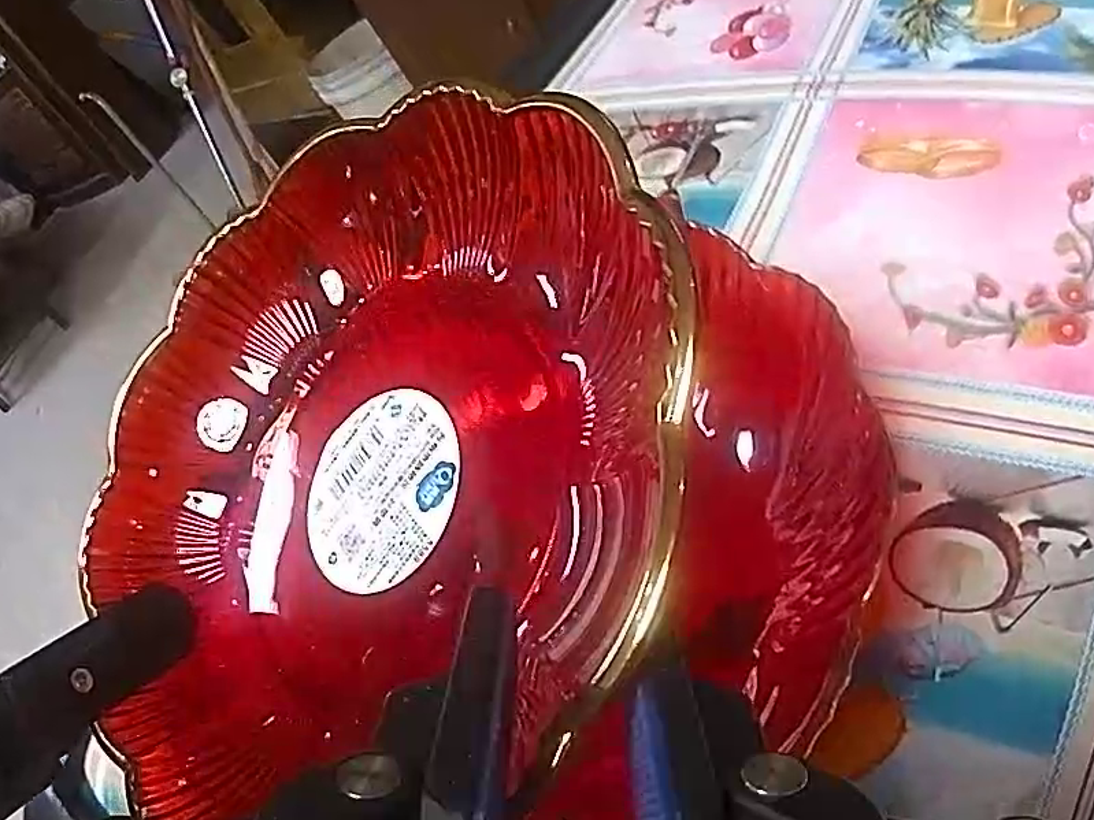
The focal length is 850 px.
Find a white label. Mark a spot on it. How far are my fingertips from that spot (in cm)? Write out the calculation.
Where the fingertips would meet: pixel (566, 629), depth ≈ 12.9 cm
White label: pixel (388, 470), depth ≈ 17.4 cm
Ahead = object depth - fingertip depth = 17.4 - 12.9 = 4.5 cm
Right of the fingertips ≈ -3.7 cm
Down from the fingertips ≈ -2.1 cm
Total distance = sqrt(ahead^2 + right^2 + down^2) = sqrt(4.5^2 + (-3.7)^2 + (-2.1)^2) = 6.2 cm
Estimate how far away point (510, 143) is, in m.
0.16
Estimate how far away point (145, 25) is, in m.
3.38
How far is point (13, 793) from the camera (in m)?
0.09
